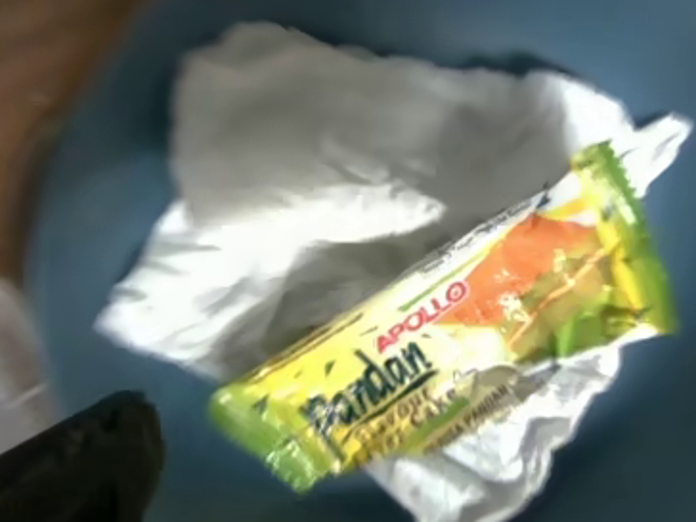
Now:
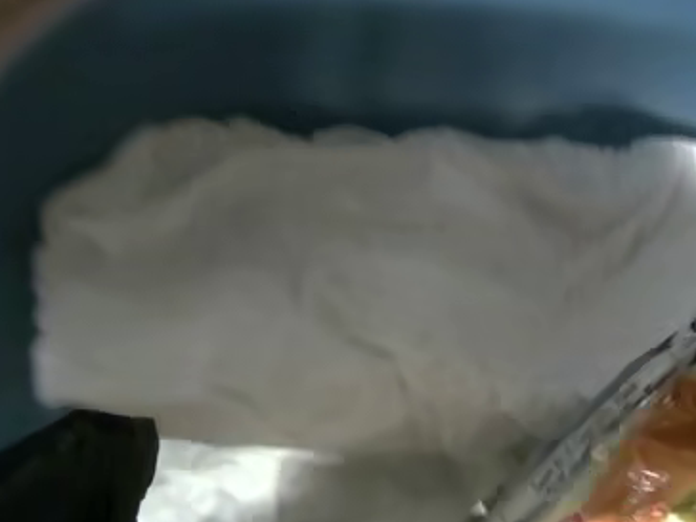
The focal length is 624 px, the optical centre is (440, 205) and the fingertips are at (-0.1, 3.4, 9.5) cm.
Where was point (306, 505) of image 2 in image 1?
[306, 271]
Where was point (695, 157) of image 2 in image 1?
[561, 87]
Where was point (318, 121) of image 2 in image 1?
[340, 39]
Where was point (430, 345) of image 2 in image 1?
[391, 179]
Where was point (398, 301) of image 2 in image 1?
[377, 148]
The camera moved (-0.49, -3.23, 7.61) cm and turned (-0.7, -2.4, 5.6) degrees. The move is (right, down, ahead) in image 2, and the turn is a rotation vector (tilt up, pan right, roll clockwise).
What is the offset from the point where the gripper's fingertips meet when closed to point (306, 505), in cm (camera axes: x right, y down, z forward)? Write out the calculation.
Match in image 1: (306, 271)
Lens distortion: small
Without the rotation = (306, 271) rotated by (0.7, 2.4, -5.6) degrees = (340, 274)
Parallax in y = 274 - 505 = -231 px
Pixels from centre = 274 - 205 = 69 px
Depth = (focal length * move down - pixels from centre * move ahead) / parallax = (624 * (-3.23) - 69 * 7.61) / (-231) = (-2015.52 - 525.09) / (-231) = -2540.61 / (-231) = 11.0 cm
Right of the camera = (x - centre x) * depth / focal length = (306 - 440) * 11.0 / 624 = -2.4 cm
Down from the camera = (y - centre y) * depth / focal length = (505 - 205) * 11.0 / 624 = 5.3 cm
Offset = (right, down, depth) - fingertips = (-2.4, 5.3, 11.0) - (-0.1, 3.4, 9.5) = (-2.3, 1.9, 1.5) cm
Between the fingers? no
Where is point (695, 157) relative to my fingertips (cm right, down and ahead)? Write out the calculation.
Match in image 1: (561, 87)
Lens distortion: small
Without the rotation = (561, 87) rotated by (0.7, 2.4, -5.6) degrees = (576, 65)
Parallax in x = 576 - 695 = -119 px
Pixels from centre = 576 - 440 = 136 px
Depth = (focal length * move right - pixels from centre * move ahead) / parallax = (624 * (-0.49) - 136 * 7.61) / (-119) = (-305.76 - 1034.96) / (-119) = -1340.72 / (-119) = 11.3 cm
Right of the camera = (x - centre x) * depth / focal length = (695 - 440) * 11.3 / 624 = 4.6 cm
Down from the camera = (y - centre y) * depth / focal length = (157 - 205) * 11.3 / 624 = -0.9 cm
Offset = (right, down, depth) - fingertips = (4.6, -0.9, 11.3) - (-0.1, 3.4, 9.5) = (4.7, -4.3, 1.8) cm
Between the fingers? no
